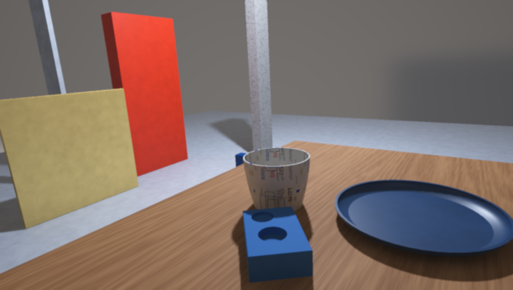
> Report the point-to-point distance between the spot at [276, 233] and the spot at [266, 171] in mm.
84
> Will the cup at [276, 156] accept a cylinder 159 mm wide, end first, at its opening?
no
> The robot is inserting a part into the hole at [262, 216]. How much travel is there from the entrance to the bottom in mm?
4
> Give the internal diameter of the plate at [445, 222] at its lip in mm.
180
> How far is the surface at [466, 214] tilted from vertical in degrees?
90
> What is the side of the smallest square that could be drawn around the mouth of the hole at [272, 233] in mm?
29
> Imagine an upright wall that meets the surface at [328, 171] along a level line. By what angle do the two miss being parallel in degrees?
90
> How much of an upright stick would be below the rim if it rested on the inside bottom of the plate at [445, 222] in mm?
12
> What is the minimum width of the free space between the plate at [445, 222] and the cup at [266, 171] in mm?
40
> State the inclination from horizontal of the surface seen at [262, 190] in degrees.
80
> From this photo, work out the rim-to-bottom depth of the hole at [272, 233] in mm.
9
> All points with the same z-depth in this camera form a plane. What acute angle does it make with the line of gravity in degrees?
14
